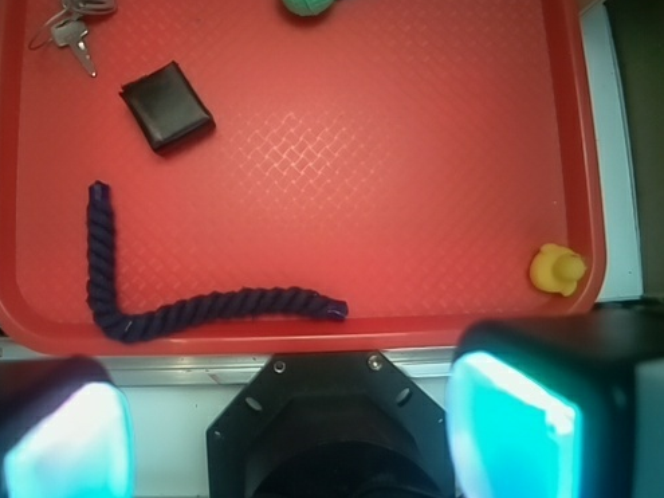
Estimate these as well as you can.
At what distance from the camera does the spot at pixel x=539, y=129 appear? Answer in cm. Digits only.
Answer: 31.4
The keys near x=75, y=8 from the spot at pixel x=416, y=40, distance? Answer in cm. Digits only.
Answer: 23.4
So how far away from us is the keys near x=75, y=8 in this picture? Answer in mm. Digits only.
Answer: 267
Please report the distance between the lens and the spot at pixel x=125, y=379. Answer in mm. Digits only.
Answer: 275
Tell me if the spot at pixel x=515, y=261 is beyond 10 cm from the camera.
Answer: yes
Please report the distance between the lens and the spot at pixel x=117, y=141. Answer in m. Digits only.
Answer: 0.281
